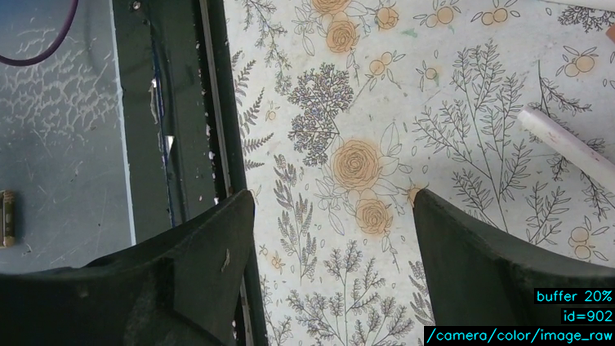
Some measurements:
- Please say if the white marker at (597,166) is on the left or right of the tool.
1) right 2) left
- 1
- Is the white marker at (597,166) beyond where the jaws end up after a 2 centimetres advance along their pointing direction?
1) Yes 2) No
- 1
